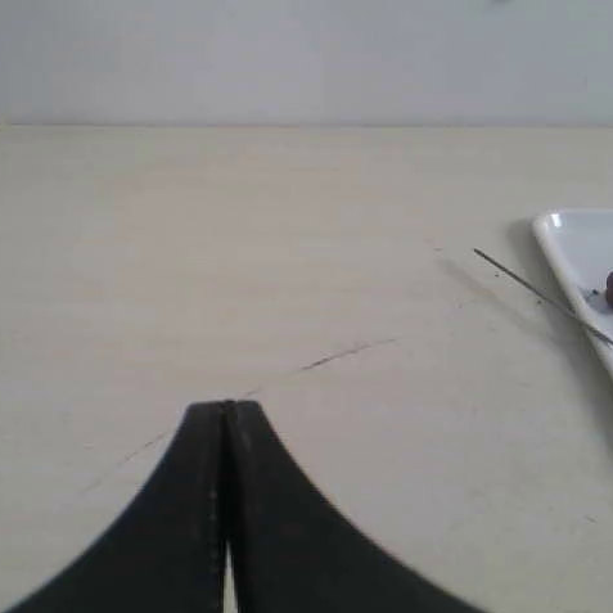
> How much left-right adjustment before the fingers are lined up with the tray near (584, 251)?
Right 26.0cm
> How far is the tray near (584, 251) in front of your fingers, counting only the direction they point?
33.2cm
